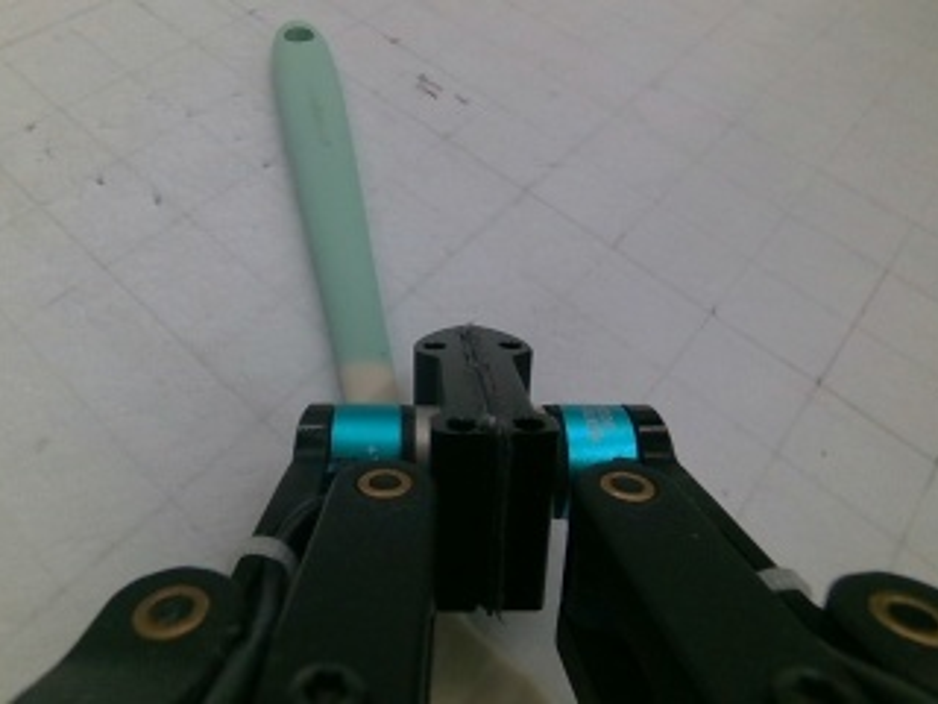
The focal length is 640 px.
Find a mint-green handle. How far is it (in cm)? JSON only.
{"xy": [306, 92], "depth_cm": 15.5}
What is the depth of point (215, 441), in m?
0.11
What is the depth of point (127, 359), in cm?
11.7
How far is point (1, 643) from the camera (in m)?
0.09
